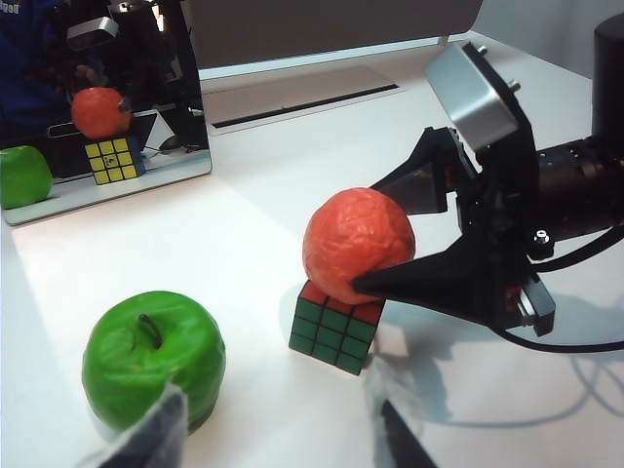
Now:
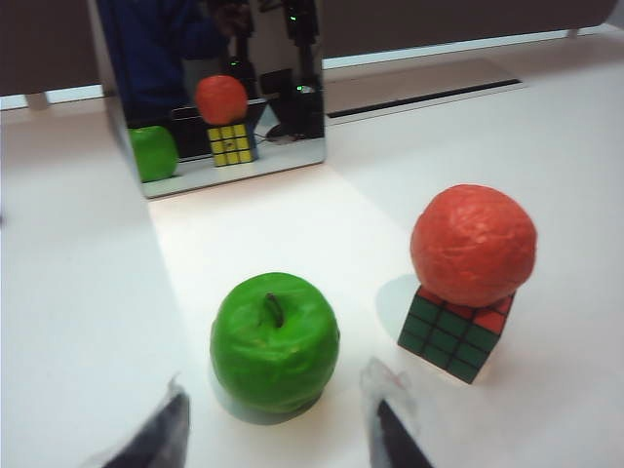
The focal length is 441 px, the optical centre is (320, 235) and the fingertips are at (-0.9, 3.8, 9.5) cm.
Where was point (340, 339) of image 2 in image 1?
[225, 351]
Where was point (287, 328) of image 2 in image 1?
[165, 347]
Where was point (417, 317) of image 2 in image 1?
[303, 318]
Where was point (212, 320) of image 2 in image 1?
[83, 350]
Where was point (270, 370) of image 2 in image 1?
[147, 395]
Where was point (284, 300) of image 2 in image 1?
[161, 319]
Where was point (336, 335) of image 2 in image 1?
[221, 348]
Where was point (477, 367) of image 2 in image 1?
[361, 358]
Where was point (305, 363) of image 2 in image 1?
[186, 381]
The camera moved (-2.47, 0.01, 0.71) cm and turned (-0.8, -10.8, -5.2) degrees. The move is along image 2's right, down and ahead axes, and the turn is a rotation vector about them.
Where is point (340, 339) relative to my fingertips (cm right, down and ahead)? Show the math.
Match in image 1: (225, 351)
Lens distortion: small
With the camera's turn undone = (225, 351) rotated by (0.8, 10.8, 5.2) degrees = (300, 337)
Parallax in x = 300 - 340 = -40 px
Pixels from centre = 300 - 320 = -20 px
Depth = (focal length * move right - pixels from centre * move ahead) / parallax = (441 * (-2.47) - (-20) * 0.71) / (-40) = (-1089.27 - (-14.2)) / (-40) = -1075.07 / (-40) = 26.9 cm
Right of the camera = (x - centre x) * depth / focal length = (340 - 320) * 26.9 / 441 = 1.2 cm
Down from the camera = (y - centre y) * depth / focal length = (339 - 235) * 26.9 / 441 = 6.3 cm
Offset = (right, down, depth) - fingertips = (1.2, 6.3, 26.9) - (-0.9, 3.8, 9.5) = (2.1, 2.5, 17.4) cm
Between the fingers? no
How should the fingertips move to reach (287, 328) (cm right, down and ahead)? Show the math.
Match in image 1: (165, 347)
Lens distortion: small
With the camera's turn undone = (165, 347) rotated by (0.8, 10.8, 5.2) degrees = (245, 325)
Parallax in x = 245 - 287 = -42 px
Pixels from centre = 245 - 320 = -75 px
Depth = (focal length * move right - pixels from centre * move ahead) / parallax = (441 * (-2.47) - (-75) * 0.71) / (-42) = (-1089.27 - (-53.25)) / (-42) = -1036.02 / (-42) = 24.7 cm
Right of the camera = (x - centre x) * depth / focal length = (287 - 320) * 24.7 / 441 = -1.8 cm
Down from the camera = (y - centre y) * depth / focal length = (328 - 235) * 24.7 / 441 = 5.2 cm
Offset = (right, down, depth) - fingertips = (-1.8, 5.2, 24.7) - (-0.9, 3.8, 9.5) = (-0.9, 1.4, 15.2) cm
Between the fingers? no
